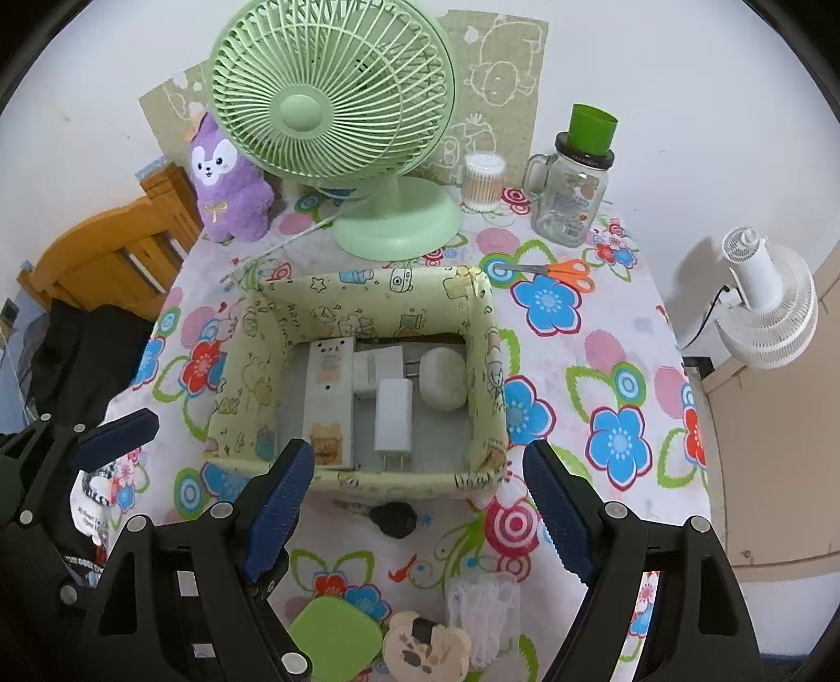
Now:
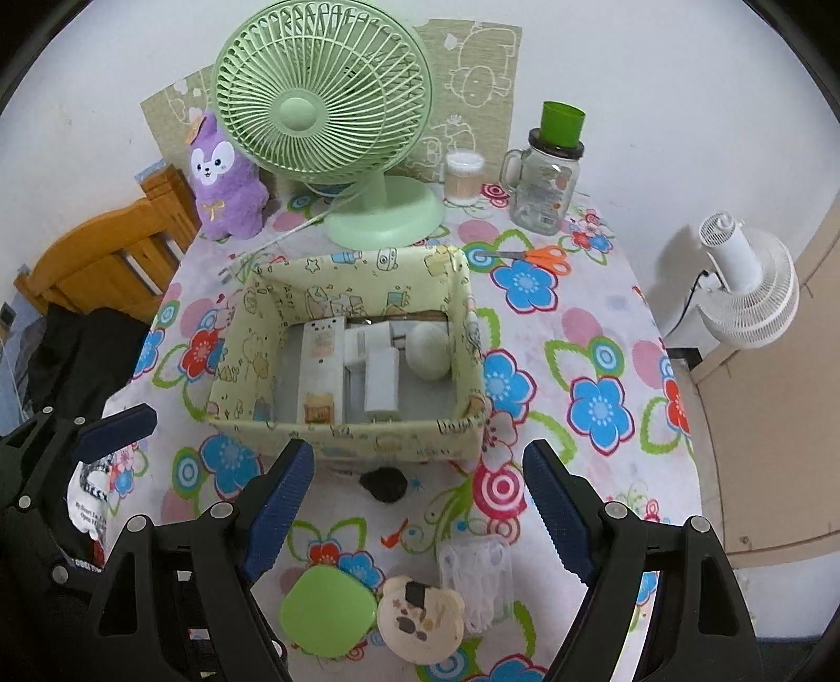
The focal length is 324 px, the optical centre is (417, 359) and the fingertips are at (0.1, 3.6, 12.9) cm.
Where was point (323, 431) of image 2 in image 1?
[330, 480]
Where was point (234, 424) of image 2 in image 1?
[235, 464]
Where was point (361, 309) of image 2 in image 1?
[371, 330]
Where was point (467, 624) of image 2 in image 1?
[472, 659]
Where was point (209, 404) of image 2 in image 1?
[208, 439]
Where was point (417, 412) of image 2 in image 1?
[430, 447]
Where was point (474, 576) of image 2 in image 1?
[481, 613]
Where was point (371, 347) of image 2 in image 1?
[383, 374]
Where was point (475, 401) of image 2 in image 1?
[495, 453]
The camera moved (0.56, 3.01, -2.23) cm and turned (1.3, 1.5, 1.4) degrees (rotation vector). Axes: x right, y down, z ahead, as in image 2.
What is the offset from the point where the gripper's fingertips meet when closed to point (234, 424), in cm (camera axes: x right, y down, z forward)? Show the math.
Match in image 1: (235, 464)
Lens distortion: too large to triangulate
Depth by eye ≈ 19.2 cm
Right of the camera ≈ -12.4 cm
Down from the camera ≈ 4.4 cm
Offset = (right, down, depth) - fingertips = (-12.4, 4.4, 19.2) - (0.1, 3.6, 12.9) = (-12.5, 0.8, 6.3) cm
Is that point where the fingertips would close? no
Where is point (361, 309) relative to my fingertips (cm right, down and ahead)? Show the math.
Match in image 1: (371, 330)
Lens distortion: small
With the camera's turn undone = (371, 330) rotated by (-1.3, -1.5, -1.4) degrees = (362, 339)
Shift in y = 339 - 309 = 30 px
Pixels from centre = 339 - 359 = -20 px
Depth = (focal length * move down - pixels from centre * move ahead) / shift = (324 * 3.01 - (-20) * (-2.23)) / 30 = (975.24 - 44.6) / 30 = 930.64 / 30 = 31.0 cm
Right of the camera ≈ -5.5 cm
Down from the camera ≈ -4.9 cm
Offset = (right, down, depth) - fingertips = (-5.5, -4.9, 31.0) - (0.1, 3.6, 12.9) = (-5.6, -8.5, 18.1) cm
Is that point where the fingertips would close? no
